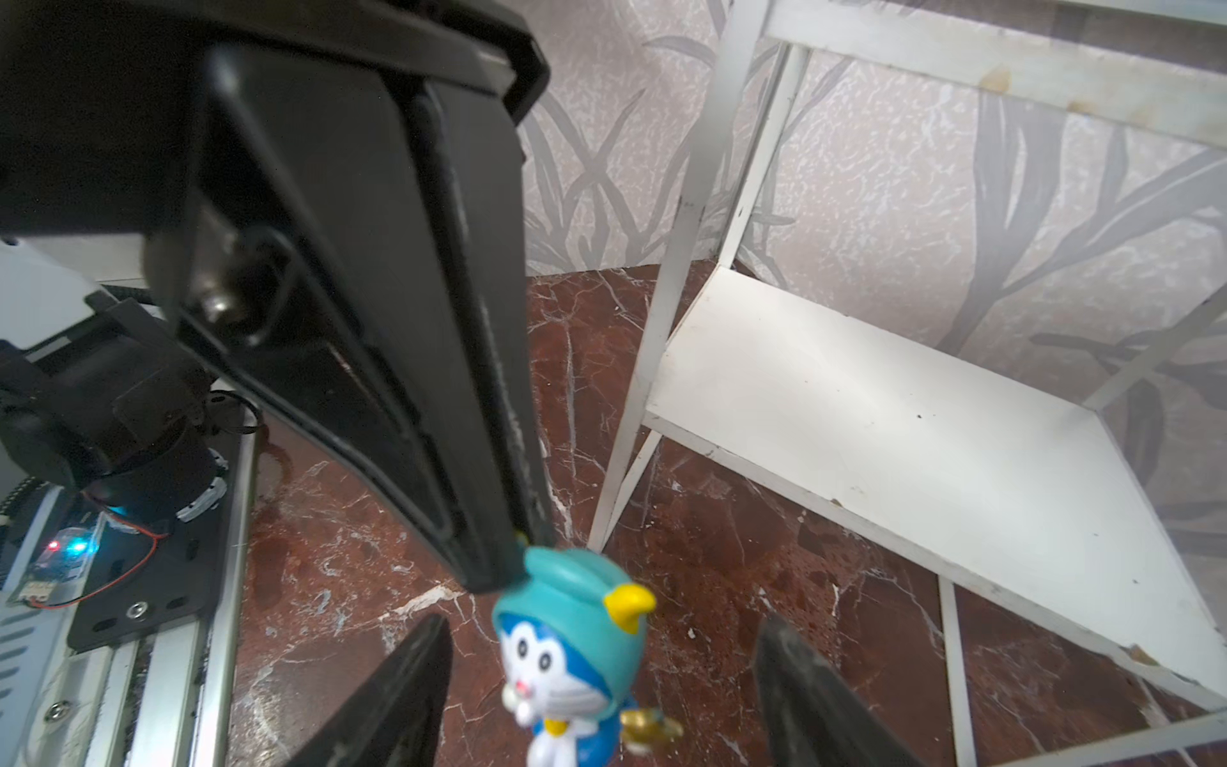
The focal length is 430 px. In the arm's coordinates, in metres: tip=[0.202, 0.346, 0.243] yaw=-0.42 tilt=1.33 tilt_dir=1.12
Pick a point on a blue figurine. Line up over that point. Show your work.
Blue figurine: pixel (571, 638)
Spot straight below the gripper: (592, 633)
Offset right in the image ≈ -0.007 m
Offset up in the image ≈ -0.011 m
Image right, in the arm's axes = (cos(yaw), sin(yaw)) = (cos(-0.42), sin(-0.42)) = (0.913, -0.408)
Image up, in the arm's axes = (-sin(yaw), cos(yaw)) = (0.408, 0.913)
Move = offset right · image right + offset up · image up = -0.007 · (0.913, -0.408) + (-0.011) · (0.408, 0.913) = (-0.011, -0.007) m
New position = tip + move = (0.202, 0.346) + (-0.011, -0.007) = (0.191, 0.339) m
Distance to move = √((-0.011)² + (-0.007)²) = 0.013 m
Lined up before the move (within 0.02 m)? 0.013 < 0.02, so yes
